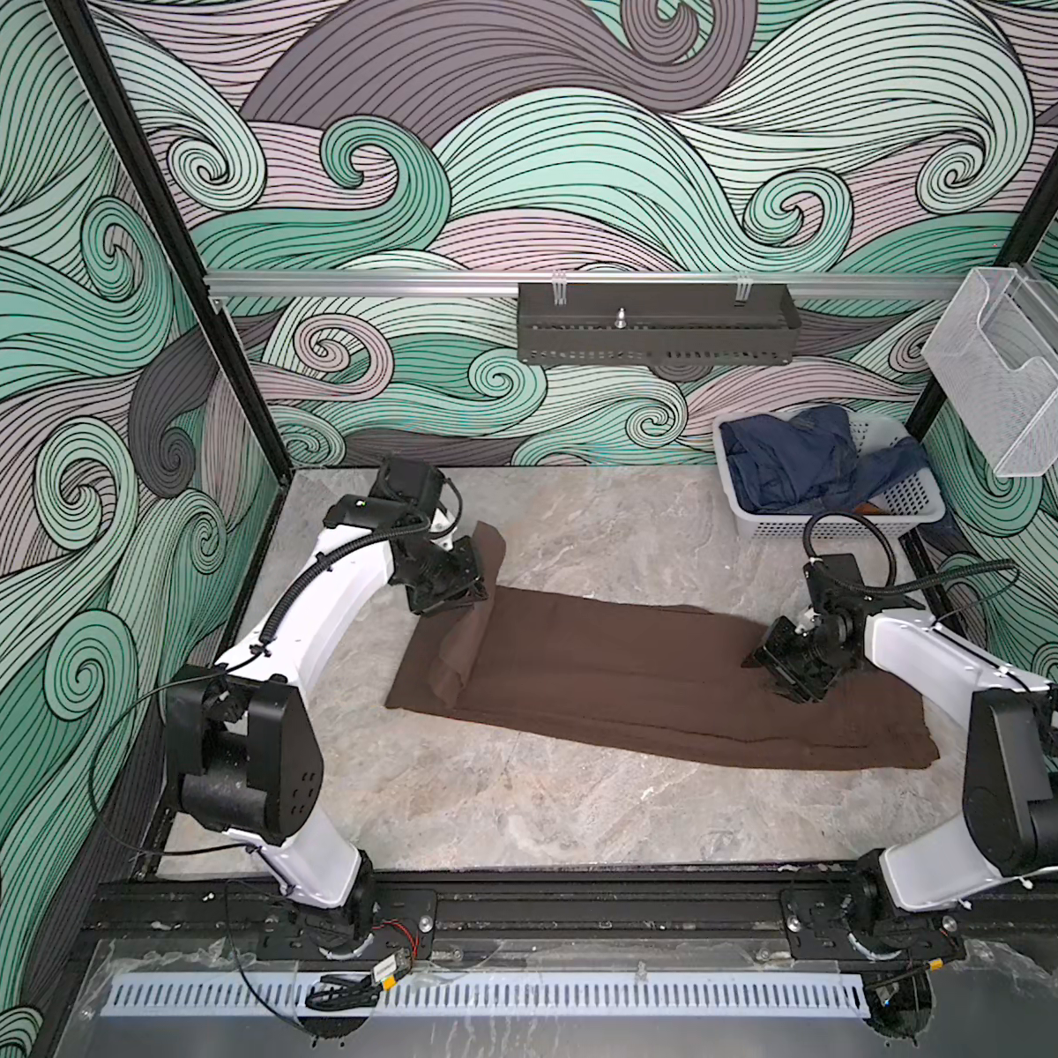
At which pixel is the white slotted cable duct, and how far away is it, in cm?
(735, 995), 70.7 cm
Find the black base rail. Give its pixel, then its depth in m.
(191, 914), 0.757 m
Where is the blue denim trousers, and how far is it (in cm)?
(803, 459), 114.9 cm
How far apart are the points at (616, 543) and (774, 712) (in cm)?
38.4
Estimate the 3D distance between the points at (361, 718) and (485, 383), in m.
0.60
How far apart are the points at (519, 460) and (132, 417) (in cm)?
64.8
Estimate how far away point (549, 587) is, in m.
1.08
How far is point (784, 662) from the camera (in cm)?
82.5
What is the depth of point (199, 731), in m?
0.45
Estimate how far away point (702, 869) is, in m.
0.82
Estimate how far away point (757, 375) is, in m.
1.15
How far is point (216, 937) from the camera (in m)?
0.74
